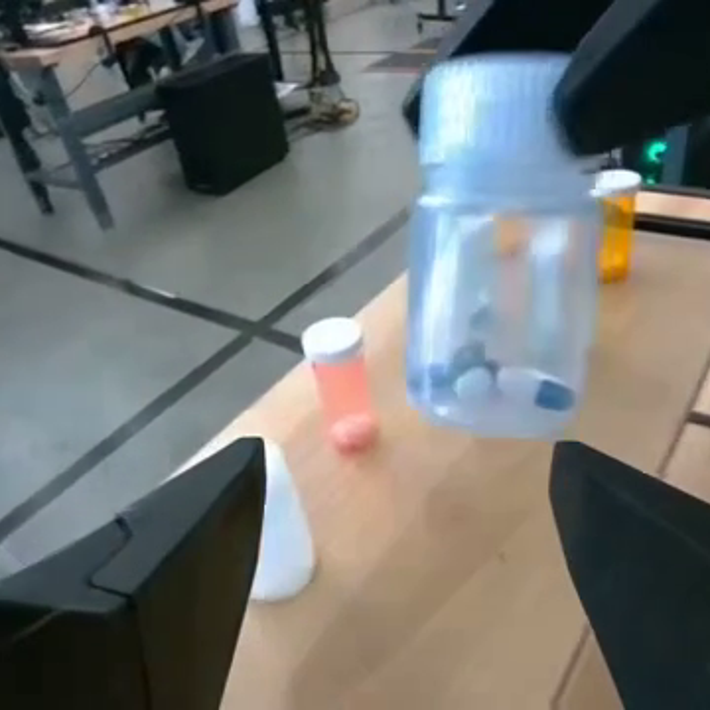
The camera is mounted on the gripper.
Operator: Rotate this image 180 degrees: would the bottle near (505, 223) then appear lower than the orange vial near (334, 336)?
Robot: yes
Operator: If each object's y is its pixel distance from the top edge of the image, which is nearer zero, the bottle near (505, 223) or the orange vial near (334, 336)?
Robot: the bottle
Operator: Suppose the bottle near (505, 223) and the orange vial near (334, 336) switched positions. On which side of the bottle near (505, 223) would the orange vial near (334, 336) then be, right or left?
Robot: right
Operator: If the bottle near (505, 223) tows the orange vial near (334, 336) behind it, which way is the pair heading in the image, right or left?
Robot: right
